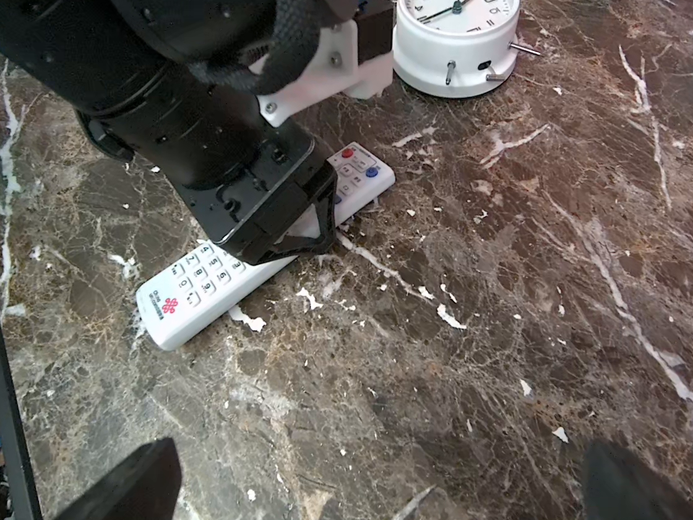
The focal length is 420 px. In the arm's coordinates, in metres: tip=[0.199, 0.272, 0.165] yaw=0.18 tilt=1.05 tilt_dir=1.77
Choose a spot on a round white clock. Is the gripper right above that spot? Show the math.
Round white clock: pixel (456, 30)
Where the gripper would land: (383, 499)
Gap right in the picture ≈ 0.068 m
Gap up in the picture ≈ 0.305 m
Picture right, in the arm's axes = (cos(yaw), sin(yaw)) = (cos(0.18), sin(0.18)) = (0.984, 0.179)
Picture up, in the arm's axes = (-sin(yaw), cos(yaw)) = (-0.179, 0.984)
Move = gap right × picture right + gap up × picture up = 0.068 × (0.984, 0.179) + 0.305 × (-0.179, 0.984) = (0.012, 0.312) m
Goal = tip + move = (0.199, 0.272) + (0.012, 0.312) = (0.211, 0.584) m
Length of the move = √(0.012² + 0.312²) = 0.312 m
Lined up (within 0.02 m)? 0.312 ≥ 0.02, so no
